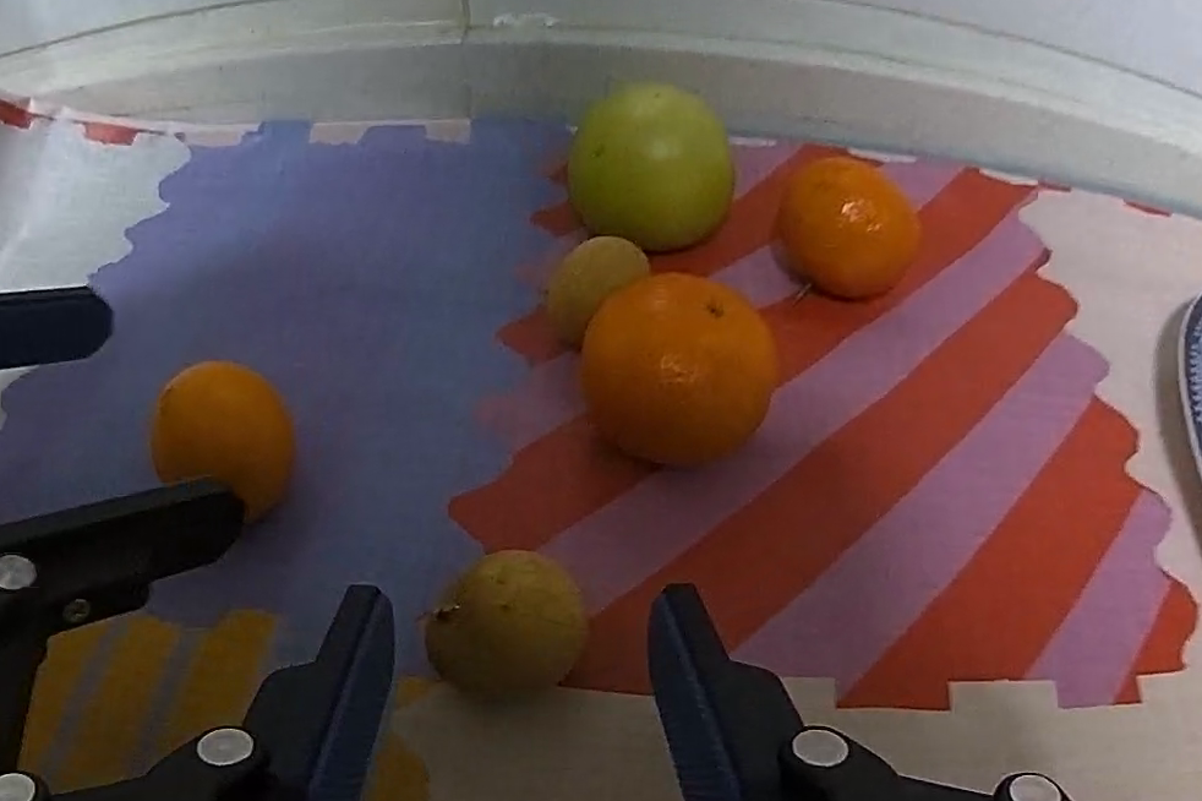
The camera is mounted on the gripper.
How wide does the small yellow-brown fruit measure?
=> Maybe 1.0 inches.
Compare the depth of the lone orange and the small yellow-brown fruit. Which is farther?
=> Looks like the lone orange.
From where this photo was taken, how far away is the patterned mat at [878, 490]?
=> It's 6.0 inches away.
